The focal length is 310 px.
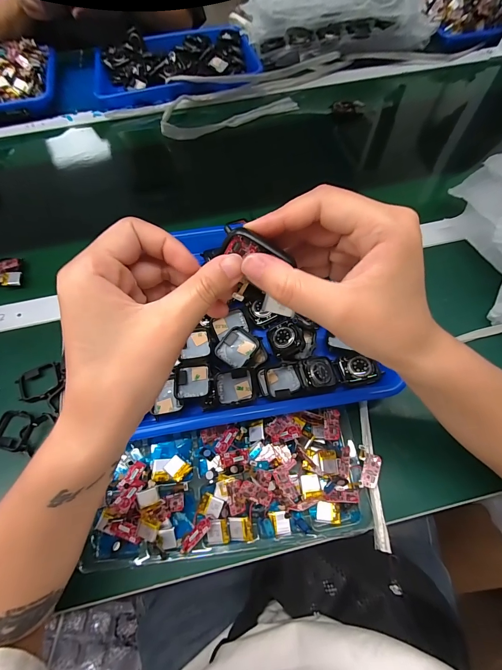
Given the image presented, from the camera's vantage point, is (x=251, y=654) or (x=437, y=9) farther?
(x=437, y=9)

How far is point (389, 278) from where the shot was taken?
15.4 centimetres

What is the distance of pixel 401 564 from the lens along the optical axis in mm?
361

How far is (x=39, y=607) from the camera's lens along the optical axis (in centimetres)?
20.7

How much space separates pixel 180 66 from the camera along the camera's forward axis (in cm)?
61.2

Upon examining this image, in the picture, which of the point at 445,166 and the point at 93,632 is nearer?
the point at 93,632

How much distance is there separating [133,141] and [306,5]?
67.2cm

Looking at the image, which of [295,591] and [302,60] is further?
[302,60]

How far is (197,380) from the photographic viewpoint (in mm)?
321

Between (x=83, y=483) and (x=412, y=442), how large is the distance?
0.29m

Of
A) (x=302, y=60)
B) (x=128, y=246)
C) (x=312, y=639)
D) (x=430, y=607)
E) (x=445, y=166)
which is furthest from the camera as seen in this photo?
(x=445, y=166)

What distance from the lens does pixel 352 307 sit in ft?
0.51

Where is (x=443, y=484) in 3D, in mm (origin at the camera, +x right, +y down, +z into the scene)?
(180, 140, 294)

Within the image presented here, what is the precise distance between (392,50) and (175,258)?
76.7 cm

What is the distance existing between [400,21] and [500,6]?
21.8cm

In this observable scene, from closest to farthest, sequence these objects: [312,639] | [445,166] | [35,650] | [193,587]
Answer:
[35,650], [312,639], [193,587], [445,166]

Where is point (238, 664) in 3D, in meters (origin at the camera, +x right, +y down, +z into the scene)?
(-0.012, 0.323, 0.308)

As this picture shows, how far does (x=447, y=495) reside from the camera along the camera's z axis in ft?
0.95

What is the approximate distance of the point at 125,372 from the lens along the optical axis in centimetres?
14.0

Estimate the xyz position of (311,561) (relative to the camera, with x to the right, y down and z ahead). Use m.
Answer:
(0.069, 0.261, 0.363)

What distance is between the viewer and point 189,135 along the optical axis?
56.4cm

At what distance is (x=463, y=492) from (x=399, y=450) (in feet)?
0.20

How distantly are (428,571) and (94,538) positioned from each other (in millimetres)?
428
